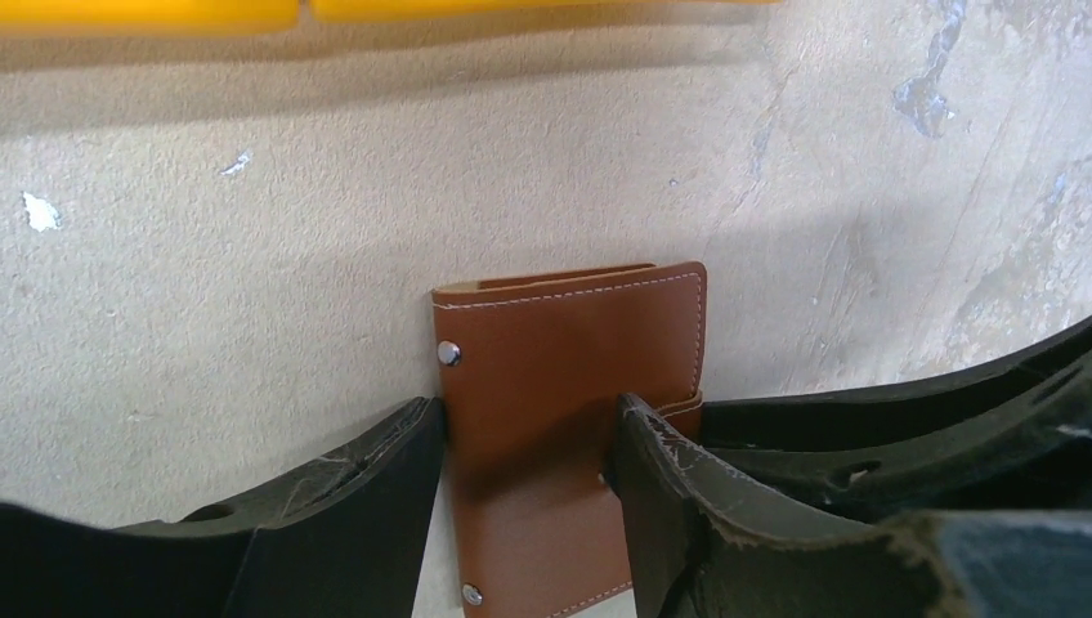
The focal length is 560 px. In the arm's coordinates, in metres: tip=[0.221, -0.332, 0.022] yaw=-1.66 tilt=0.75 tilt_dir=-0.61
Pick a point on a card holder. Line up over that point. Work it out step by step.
Card holder: pixel (559, 340)
Going straight down, the gripper lands at: (523, 406)
Offset right in the image: about 0.010 m
Offset up in the image: about 0.017 m
Image right, in the arm's axes = (cos(yaw), sin(yaw)) = (cos(-1.66), sin(-1.66)) = (-0.089, -0.996)
Image up, in the arm's axes = (-sin(yaw), cos(yaw)) = (0.996, -0.089)
Move = offset right * image right + offset up * image up = 0.010 * (-0.089, -0.996) + 0.017 * (0.996, -0.089) = (0.016, -0.011) m
New position = tip + move = (0.221, -0.332) + (0.016, -0.011) = (0.237, -0.343) m
Distance to move = sqrt(0.016^2 + (-0.011)^2) = 0.019 m
Already lined up (within 0.02 m)? 0.019 < 0.02, so yes
